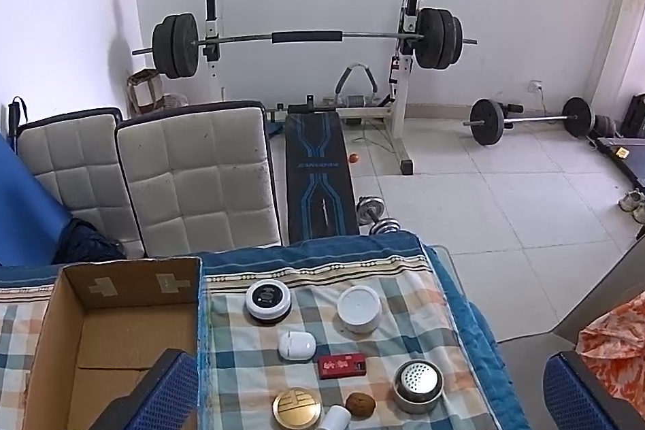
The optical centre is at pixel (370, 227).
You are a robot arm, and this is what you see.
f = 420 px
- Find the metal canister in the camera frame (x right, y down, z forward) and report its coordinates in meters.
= (0.070, 0.211, 0.542)
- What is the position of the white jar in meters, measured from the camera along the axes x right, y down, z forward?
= (-0.013, 0.121, 0.641)
